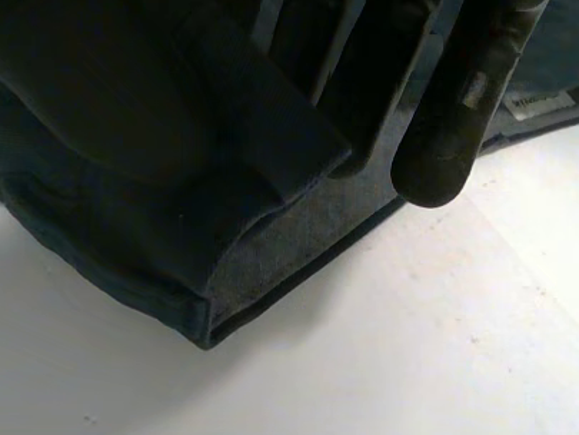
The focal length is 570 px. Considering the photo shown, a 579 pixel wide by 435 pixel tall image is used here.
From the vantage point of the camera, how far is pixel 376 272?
184mm

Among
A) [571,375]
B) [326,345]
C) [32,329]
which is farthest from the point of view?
[571,375]

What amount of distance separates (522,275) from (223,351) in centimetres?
13.1

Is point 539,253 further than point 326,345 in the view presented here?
Yes

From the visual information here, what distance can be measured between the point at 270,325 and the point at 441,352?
0.059 meters

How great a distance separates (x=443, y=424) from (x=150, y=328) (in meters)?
0.089

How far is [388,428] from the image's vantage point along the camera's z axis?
0.513 ft

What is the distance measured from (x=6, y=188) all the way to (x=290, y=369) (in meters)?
0.084

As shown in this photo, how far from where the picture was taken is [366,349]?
0.544 ft

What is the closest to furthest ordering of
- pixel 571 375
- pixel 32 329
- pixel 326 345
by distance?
pixel 32 329 → pixel 326 345 → pixel 571 375

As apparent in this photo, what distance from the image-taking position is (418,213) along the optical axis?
8.30 inches

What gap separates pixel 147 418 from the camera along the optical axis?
0.126 metres

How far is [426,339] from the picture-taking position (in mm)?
179

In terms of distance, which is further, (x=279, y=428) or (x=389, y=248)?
(x=389, y=248)

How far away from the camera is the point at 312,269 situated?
0.563 feet

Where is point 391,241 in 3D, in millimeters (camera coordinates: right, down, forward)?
(34, 8, 196)

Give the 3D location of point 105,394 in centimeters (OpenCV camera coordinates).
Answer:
(-4.1, 3.9, 12.4)

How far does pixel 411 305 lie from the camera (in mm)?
184

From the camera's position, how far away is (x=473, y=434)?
0.170 m

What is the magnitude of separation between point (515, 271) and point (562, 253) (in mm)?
36

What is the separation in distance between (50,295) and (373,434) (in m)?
0.090

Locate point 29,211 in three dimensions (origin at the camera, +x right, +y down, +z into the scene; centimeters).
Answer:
(-5.8, -0.1, 12.3)

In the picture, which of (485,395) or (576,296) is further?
(576,296)
